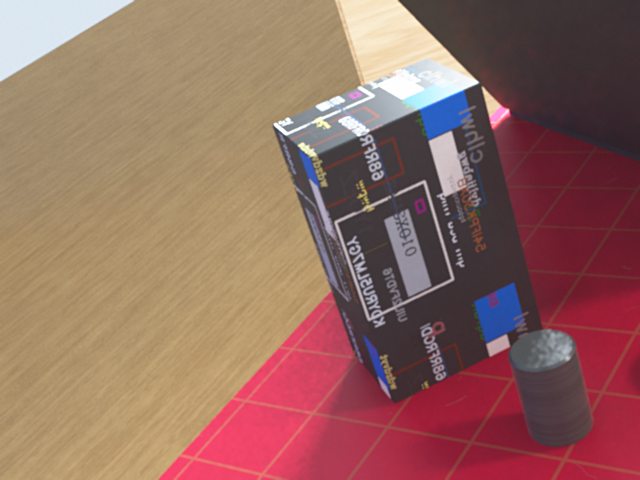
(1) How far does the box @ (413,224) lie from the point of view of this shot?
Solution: 578 millimeters.
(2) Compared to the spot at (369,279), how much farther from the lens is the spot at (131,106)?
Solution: 3577 millimeters.
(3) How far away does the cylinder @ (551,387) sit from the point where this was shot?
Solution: 525 millimeters.
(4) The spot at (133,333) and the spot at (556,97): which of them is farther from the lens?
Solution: The spot at (133,333).
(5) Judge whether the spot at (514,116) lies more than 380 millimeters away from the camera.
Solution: Yes.
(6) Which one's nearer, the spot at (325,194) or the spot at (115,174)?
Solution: The spot at (325,194).
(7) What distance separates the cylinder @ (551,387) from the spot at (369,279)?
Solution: 116 millimeters.
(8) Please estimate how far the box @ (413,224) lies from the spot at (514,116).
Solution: 370 millimeters.
